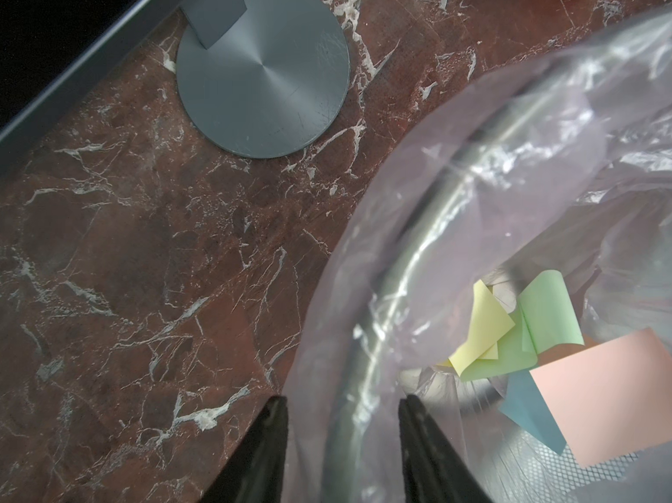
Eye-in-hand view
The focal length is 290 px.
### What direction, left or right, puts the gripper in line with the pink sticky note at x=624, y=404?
Right.

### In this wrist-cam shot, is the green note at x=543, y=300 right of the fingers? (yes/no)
Yes.

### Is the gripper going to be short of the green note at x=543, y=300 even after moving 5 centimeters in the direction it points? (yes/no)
Yes.

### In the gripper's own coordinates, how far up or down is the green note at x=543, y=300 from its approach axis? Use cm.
Down 4.6 centimeters.

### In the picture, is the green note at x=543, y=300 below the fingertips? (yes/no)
No.

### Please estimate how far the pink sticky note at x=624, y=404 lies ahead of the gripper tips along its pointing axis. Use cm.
4.9 centimeters.

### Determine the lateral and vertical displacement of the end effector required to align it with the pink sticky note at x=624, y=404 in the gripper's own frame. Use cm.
Right 16.6 centimeters, down 6.8 centimeters.

